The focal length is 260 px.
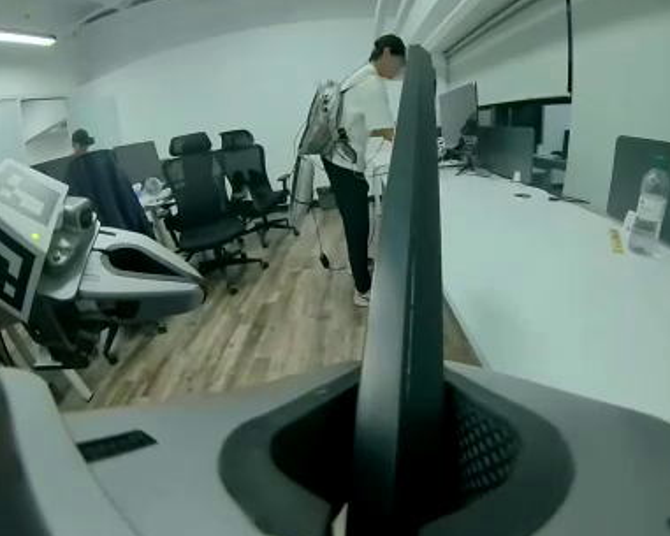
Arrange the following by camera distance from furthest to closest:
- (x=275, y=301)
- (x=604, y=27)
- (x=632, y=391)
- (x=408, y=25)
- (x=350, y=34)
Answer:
1. (x=350, y=34)
2. (x=408, y=25)
3. (x=275, y=301)
4. (x=604, y=27)
5. (x=632, y=391)

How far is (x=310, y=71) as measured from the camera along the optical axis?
10.242 ft

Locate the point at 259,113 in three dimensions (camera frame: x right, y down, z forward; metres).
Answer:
(-1.137, -2.070, 3.387)

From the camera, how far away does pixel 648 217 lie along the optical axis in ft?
0.996

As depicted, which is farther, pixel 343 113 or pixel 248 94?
pixel 248 94

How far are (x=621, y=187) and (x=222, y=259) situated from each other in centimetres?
264.1

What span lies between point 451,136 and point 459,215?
96.5 cm

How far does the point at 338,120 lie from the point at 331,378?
155.4 cm

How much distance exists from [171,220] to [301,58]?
2.676 metres

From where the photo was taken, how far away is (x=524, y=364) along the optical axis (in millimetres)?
262

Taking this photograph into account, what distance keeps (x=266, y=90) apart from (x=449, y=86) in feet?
8.016

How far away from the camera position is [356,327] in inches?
61.19

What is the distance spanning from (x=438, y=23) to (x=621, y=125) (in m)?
2.150

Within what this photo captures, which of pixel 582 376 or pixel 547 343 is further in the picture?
pixel 547 343

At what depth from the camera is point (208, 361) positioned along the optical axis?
149.1cm

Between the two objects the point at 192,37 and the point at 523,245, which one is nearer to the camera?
the point at 523,245

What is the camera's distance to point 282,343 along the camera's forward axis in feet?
5.036

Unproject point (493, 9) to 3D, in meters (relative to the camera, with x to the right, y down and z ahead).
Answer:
(0.924, -1.687, 1.036)

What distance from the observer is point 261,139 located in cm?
354.1

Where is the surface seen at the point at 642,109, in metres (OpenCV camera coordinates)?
(1.020, -0.523, 0.415)

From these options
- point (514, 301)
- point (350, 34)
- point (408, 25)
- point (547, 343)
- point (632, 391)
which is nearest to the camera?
point (632, 391)

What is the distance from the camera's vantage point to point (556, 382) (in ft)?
0.745

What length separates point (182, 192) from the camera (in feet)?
6.993
